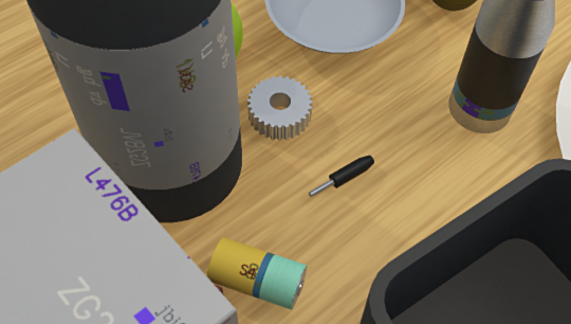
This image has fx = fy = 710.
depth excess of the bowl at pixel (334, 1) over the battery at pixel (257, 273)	13.7 cm
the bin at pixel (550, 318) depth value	39.6 cm
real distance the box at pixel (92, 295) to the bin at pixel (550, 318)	27.3 cm
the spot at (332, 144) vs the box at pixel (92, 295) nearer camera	The box at pixel (92, 295)
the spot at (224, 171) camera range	41.5 cm
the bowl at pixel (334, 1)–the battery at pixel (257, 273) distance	23.1 cm
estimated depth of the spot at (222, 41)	33.3 cm
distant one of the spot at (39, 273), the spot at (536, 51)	The spot at (536, 51)
